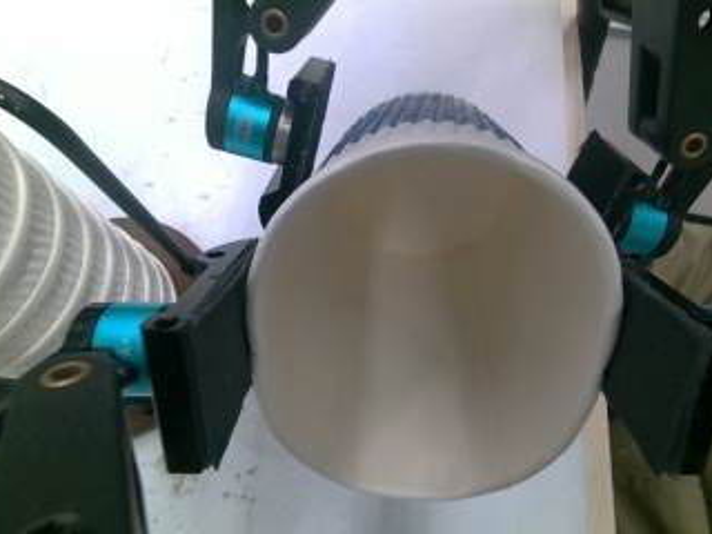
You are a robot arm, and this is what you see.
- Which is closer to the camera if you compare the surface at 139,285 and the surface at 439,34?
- The surface at 139,285
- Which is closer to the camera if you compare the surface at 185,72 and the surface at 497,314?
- The surface at 497,314
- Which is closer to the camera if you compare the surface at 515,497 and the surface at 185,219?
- The surface at 515,497
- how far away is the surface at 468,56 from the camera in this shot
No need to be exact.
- About 0.28 meters
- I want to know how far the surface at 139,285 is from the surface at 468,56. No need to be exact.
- About 0.22 meters
